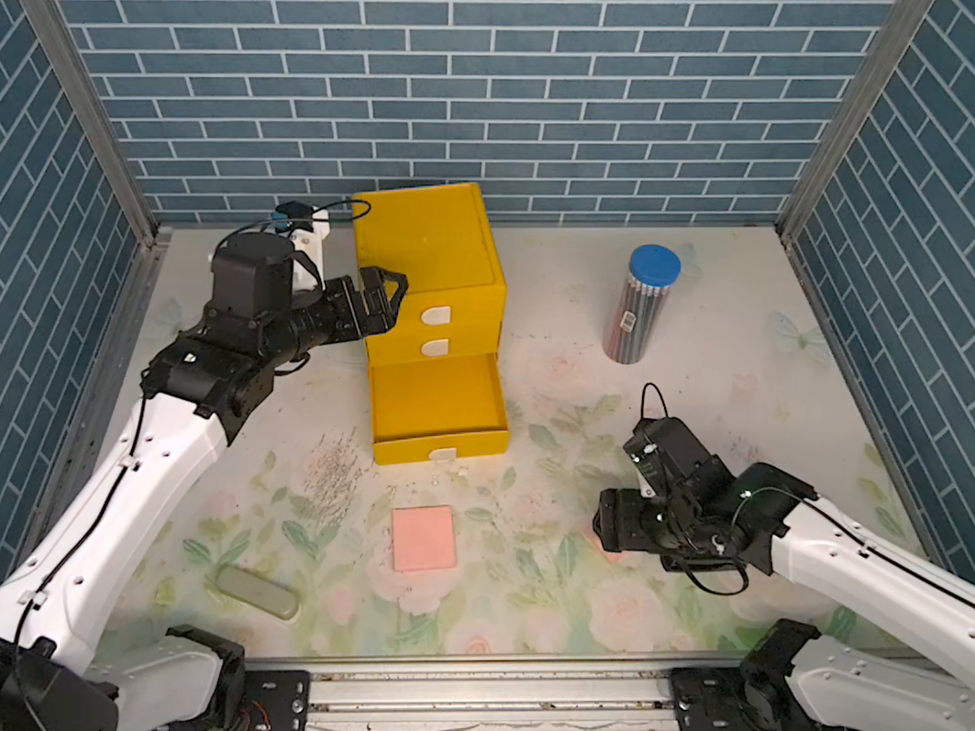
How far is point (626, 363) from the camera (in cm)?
104.9
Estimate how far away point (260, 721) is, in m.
0.737
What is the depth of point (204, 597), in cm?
83.3
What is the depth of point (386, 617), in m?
0.818
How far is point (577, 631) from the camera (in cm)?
81.3
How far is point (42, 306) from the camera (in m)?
0.959
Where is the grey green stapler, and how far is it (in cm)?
(256, 590), 80.6 cm
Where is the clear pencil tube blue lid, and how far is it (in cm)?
(654, 267), 91.9 cm
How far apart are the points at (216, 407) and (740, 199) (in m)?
1.055
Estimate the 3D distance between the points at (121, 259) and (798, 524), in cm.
110.2
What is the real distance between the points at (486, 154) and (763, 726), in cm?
86.0
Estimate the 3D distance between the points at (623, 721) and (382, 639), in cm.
28.3
